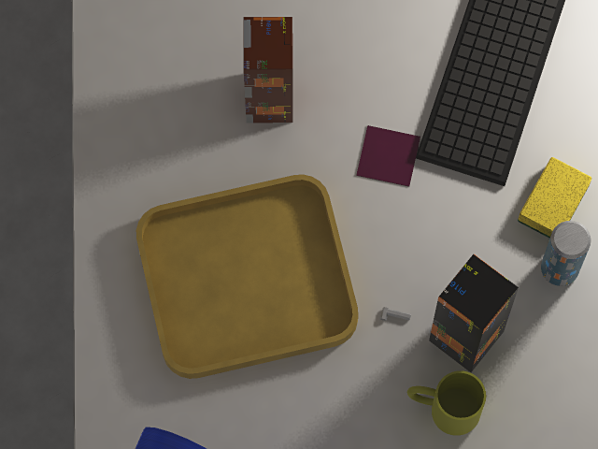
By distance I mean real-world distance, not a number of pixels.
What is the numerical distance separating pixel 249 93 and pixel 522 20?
424 millimetres

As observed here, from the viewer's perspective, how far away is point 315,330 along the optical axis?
3102 millimetres

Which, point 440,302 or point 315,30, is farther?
point 315,30

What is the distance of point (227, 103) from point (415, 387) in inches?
19.85

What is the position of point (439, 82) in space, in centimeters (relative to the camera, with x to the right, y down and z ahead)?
(19.9, -20.0, 321.8)

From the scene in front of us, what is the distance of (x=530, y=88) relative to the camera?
3.201m

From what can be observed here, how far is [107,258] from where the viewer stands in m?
3.136

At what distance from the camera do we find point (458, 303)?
289.6 cm

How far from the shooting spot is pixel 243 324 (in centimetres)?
310.4

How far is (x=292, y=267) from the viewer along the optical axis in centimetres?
313.0

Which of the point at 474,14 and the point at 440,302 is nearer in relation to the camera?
the point at 440,302

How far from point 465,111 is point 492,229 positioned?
0.567ft

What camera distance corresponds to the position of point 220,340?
121.94 inches

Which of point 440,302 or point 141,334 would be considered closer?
point 440,302

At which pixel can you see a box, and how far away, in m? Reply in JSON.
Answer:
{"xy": [268, 69], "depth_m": 3.010}

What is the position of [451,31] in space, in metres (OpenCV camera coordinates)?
(0.218, -0.275, 3.243)

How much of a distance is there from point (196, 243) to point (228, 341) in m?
0.147

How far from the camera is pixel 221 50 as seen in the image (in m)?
3.233
